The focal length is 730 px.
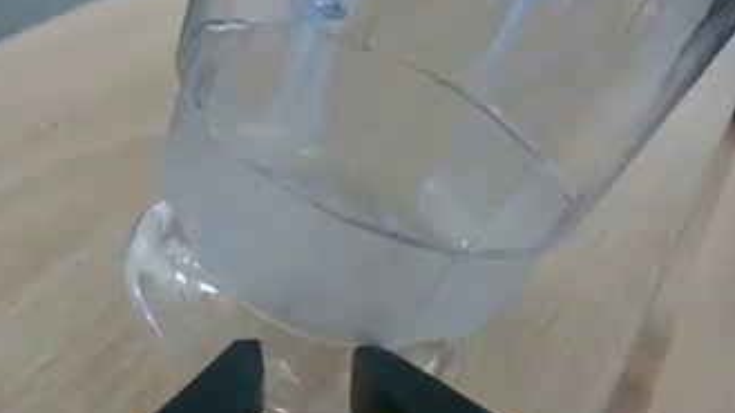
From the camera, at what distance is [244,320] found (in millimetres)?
151

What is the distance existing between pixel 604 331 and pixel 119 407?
11.6 cm

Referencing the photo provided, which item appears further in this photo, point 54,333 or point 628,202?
point 628,202

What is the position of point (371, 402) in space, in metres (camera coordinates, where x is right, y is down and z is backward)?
(0.000, 0.025, -0.091)

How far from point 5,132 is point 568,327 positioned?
0.15 metres

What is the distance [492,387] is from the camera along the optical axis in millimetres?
162

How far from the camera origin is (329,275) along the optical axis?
14.4 cm

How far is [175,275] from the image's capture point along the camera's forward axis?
159 millimetres

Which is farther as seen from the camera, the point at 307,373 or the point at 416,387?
the point at 307,373

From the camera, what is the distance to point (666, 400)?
373 mm

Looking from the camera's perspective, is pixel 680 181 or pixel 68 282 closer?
pixel 68 282

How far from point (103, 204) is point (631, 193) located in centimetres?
15.5

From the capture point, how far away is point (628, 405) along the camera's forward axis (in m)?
0.36

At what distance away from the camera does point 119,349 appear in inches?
5.62

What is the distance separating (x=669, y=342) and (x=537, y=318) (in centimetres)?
25.4

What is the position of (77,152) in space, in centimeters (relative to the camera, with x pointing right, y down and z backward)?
(-7.6, -1.4, -18.2)

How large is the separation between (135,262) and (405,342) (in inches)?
2.49

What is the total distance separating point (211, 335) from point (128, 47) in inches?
4.64

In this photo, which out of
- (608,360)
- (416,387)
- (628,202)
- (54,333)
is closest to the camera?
(416,387)

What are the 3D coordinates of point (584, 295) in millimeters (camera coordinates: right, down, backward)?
(53, 23, -191)

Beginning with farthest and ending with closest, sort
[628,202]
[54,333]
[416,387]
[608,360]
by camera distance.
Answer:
[628,202]
[608,360]
[54,333]
[416,387]

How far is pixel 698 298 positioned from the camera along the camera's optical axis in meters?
0.44

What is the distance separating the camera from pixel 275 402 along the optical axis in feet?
0.46
